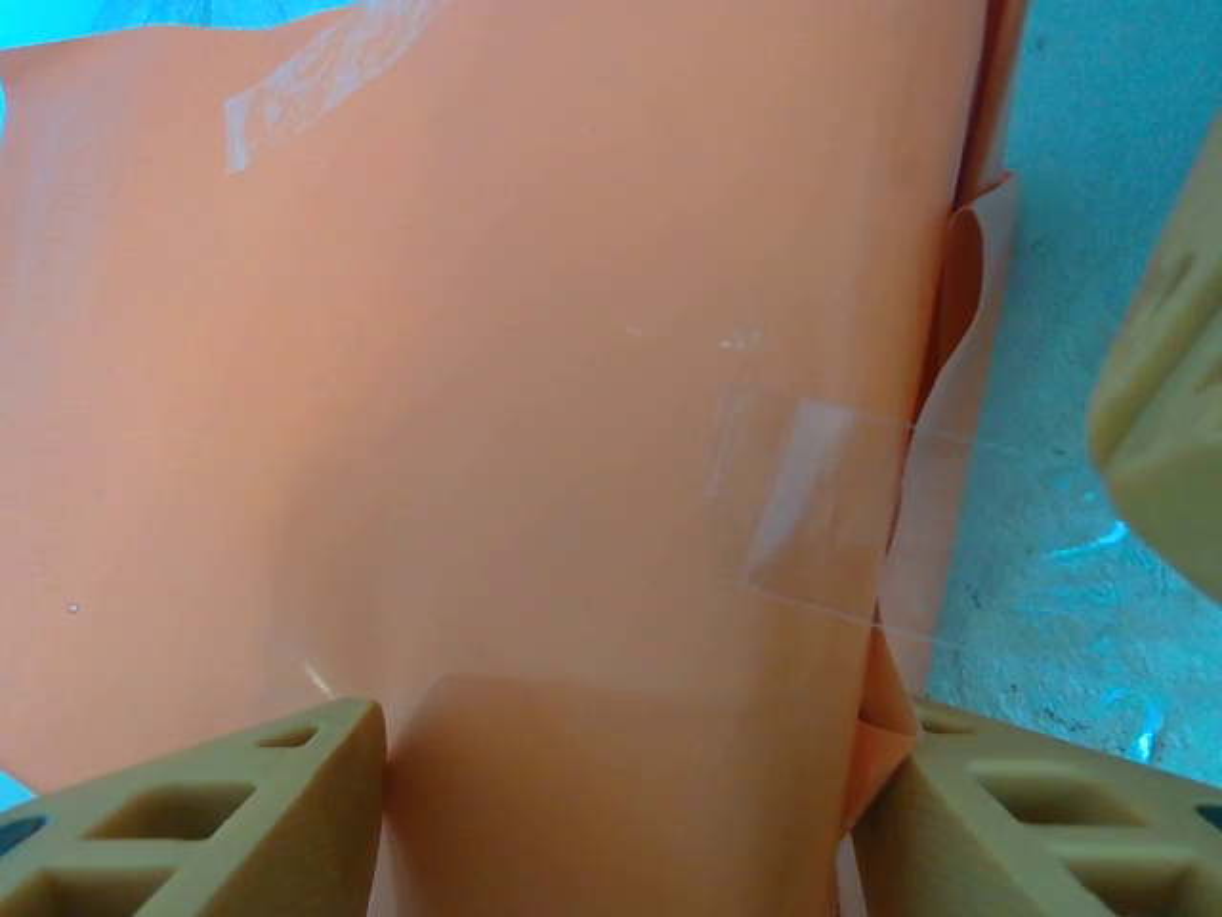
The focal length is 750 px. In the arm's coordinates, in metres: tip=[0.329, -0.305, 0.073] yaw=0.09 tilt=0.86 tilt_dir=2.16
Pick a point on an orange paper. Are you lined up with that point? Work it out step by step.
Orange paper: at (451, 342)
Where the gripper would land if lowered vertically: (609, 725)
Error right in the image ≈ -0.017 m
Error up in the image ≈ 0.050 m
Image right, in the arm's axes = (cos(yaw), sin(yaw)) = (cos(0.09), sin(0.09)) = (0.996, 0.090)
Image up, in the arm's axes = (-sin(yaw), cos(yaw)) = (-0.090, 0.996)
Move = error right × image right + error up × image up = -0.017 × (0.996, 0.090) + 0.050 × (-0.090, 0.996) = (-0.021, 0.048) m
Target = tip + move = (0.329, -0.305) + (-0.021, 0.048) = (0.308, -0.257) m
Distance to move = √((-0.021)² + 0.048²) = 0.052 m
Lined up (within 0.02 m)? 0.052 ≥ 0.02, so no
